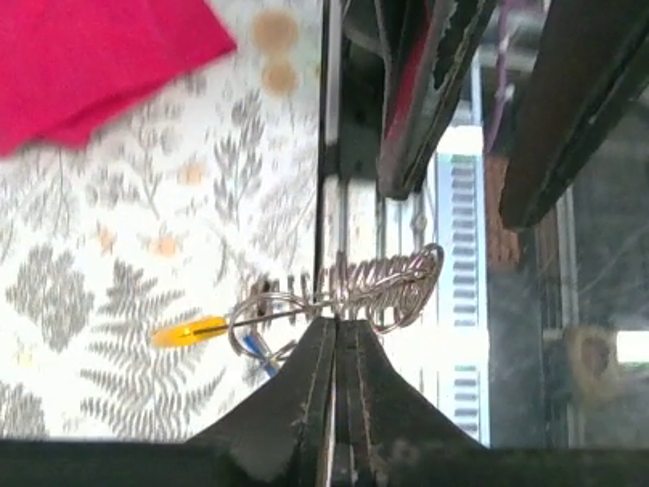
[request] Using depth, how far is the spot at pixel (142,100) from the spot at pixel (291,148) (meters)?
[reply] Approximately 0.119 m
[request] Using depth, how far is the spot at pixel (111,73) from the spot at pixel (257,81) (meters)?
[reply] Approximately 0.110 m
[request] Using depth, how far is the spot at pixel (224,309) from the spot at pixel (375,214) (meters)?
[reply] Approximately 0.136 m
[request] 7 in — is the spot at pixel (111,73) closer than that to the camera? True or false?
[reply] False
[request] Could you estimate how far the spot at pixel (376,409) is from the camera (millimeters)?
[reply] Approximately 87 mm
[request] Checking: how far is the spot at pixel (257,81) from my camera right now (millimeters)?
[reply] Approximately 500 mm
